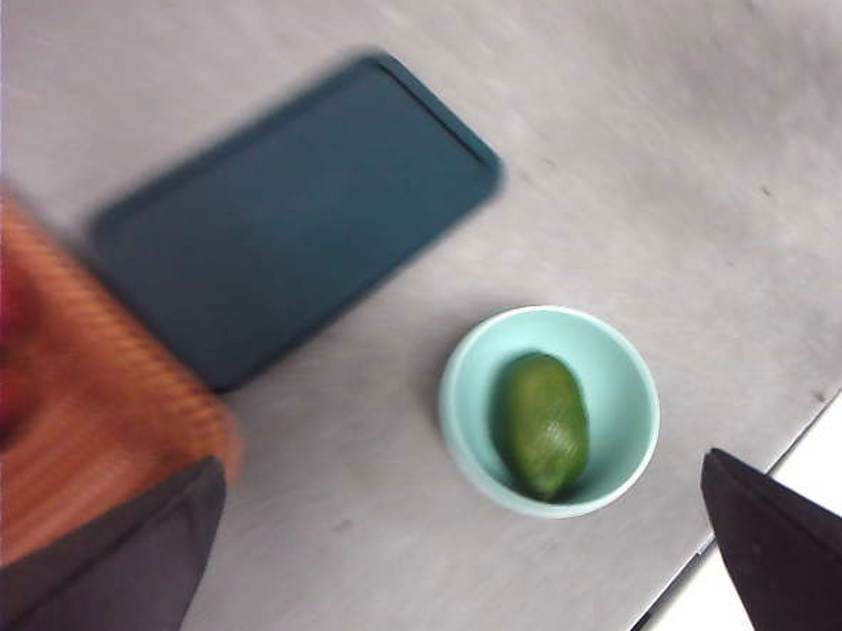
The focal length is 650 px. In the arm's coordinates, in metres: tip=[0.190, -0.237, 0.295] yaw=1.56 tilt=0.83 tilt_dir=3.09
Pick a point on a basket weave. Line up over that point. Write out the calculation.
Basket weave: at (118, 418)
Where the gripper would land: (449, 589)
Gap right in the picture ~ -0.196 m
Gap up in the picture ~ 0.092 m
Picture right, in the arm's axes = (cos(yaw), sin(yaw)) = (cos(1.56), sin(1.56)) = (0.011, 1.000)
Picture up, in the arm's axes = (-sin(yaw), cos(yaw)) = (-1.000, 0.011)
Move = gap right * picture right + gap up * picture up = -0.196 * (0.011, 1.000) + 0.092 * (-1.000, 0.011) = (-0.094, -0.195) m
Goal = tip + move = (0.190, -0.237) + (-0.094, -0.195) = (0.096, -0.432) m
Length of the move = sqrt((-0.094)**2 + (-0.195)**2) = 0.216 m
Lined up before moving (within 0.02 m)? 0.216 >= 0.02, so no
